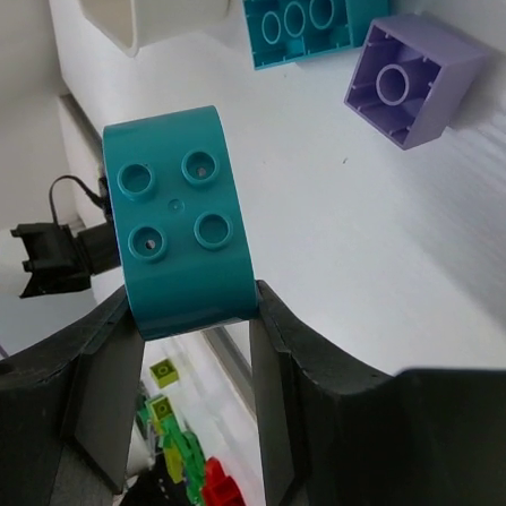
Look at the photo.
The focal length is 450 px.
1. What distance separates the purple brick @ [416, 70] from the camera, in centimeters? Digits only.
14.0
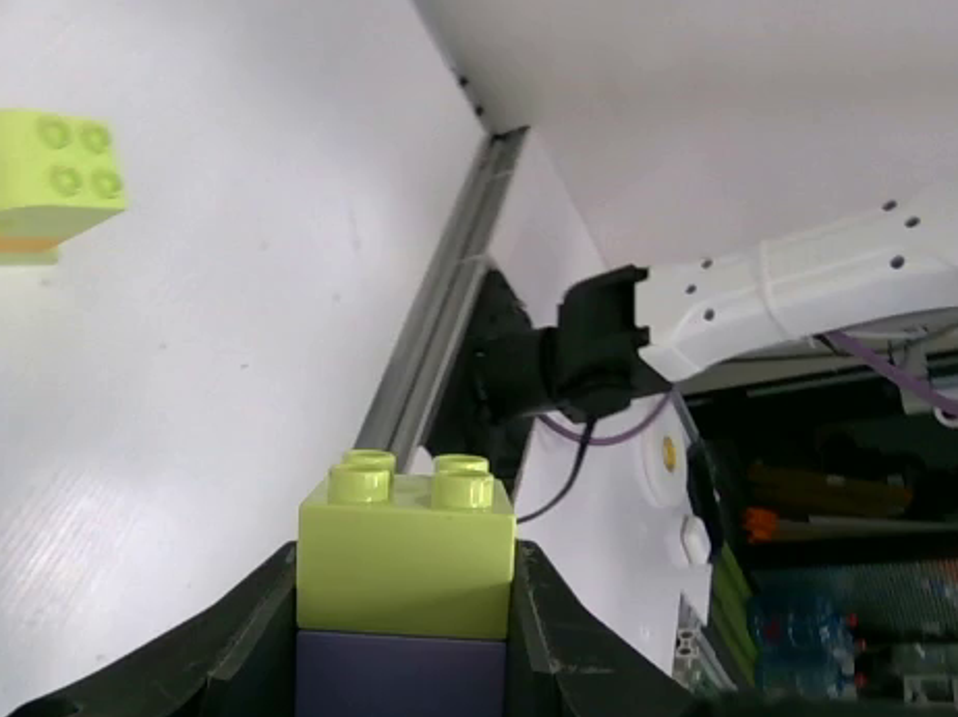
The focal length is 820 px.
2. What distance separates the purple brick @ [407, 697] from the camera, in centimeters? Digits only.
12.0
